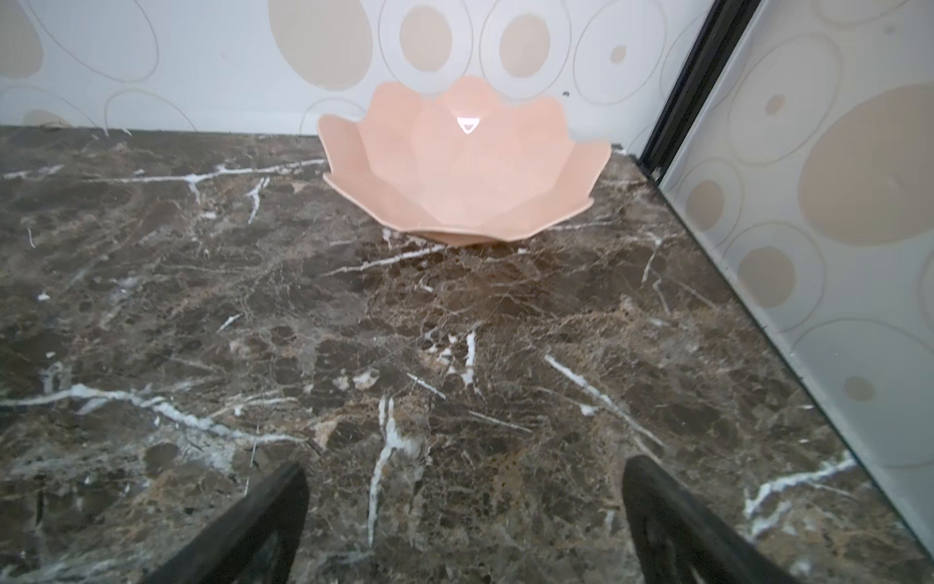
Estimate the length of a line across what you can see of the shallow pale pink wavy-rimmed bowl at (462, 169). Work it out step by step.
True span ≈ 23.8 cm
Edge pixels: (330, 170), (610, 151)
Span in pixels = √((610 - 330)² + (170 - 151)²) = 281 px
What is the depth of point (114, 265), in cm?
25.6
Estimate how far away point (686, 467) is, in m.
0.192
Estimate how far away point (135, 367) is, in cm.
20.7
